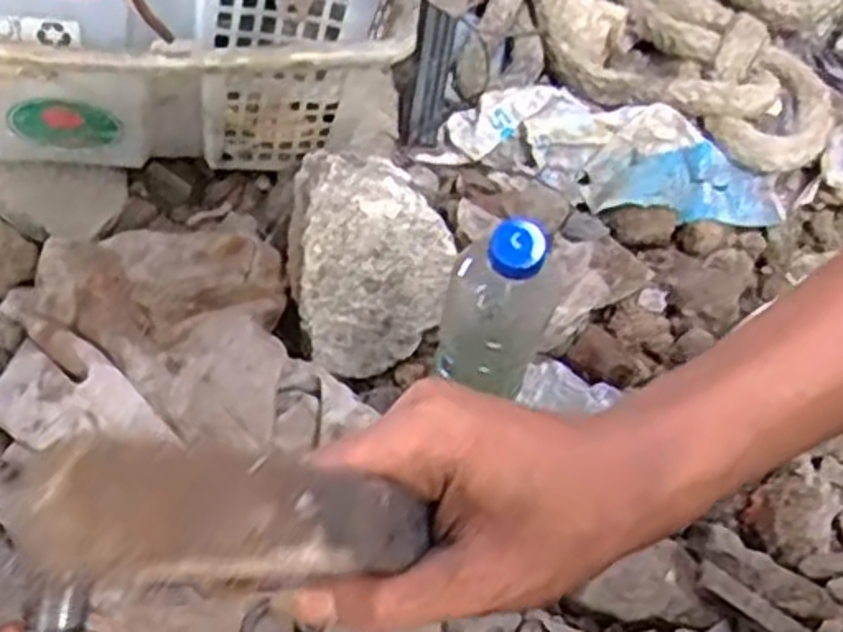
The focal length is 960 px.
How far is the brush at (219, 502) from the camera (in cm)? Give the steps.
Opposite edges: (11, 507), (430, 536)
Actual size parallel to the image plane ≈ 10.4 cm
Size in the image = sqrt((430 - 11)^2 + (536 - 507)^2) = 420 px
Depth = focal length * actual size / size in the image = 960 * 10.4 / 420 = 23.8 cm
